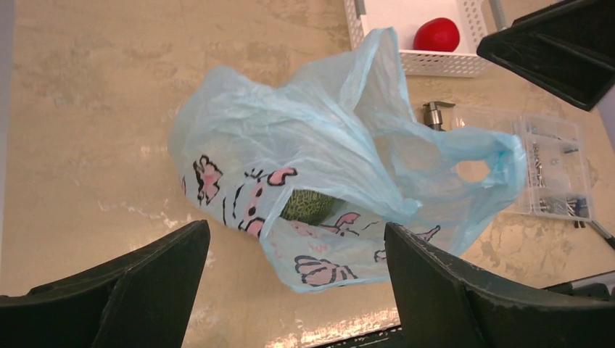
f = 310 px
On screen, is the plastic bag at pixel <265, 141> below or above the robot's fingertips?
In the picture, the plastic bag at pixel <265, 141> is above the robot's fingertips.

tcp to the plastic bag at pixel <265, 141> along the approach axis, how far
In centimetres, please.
I'd say 10.0 centimetres.

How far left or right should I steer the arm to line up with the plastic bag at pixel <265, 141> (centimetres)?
That's 2.8 centimetres left.

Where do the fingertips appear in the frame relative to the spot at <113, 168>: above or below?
In the frame, the fingertips are below the spot at <113, 168>.

